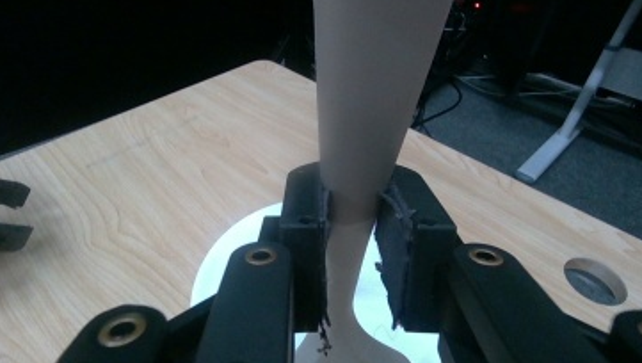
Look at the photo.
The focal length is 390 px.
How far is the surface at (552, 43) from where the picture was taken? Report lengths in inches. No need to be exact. Somewhere near 67 in.
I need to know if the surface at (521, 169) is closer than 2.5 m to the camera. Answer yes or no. Yes
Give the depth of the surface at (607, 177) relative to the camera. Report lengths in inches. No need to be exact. Looks like 54 in.
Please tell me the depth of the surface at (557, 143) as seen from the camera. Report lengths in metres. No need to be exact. It's roughly 1.45 m from the lens.
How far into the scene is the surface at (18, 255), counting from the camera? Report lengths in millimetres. The camera is 346 mm from the surface at (18, 255).
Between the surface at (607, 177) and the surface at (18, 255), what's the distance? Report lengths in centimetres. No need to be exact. I get 164 cm.
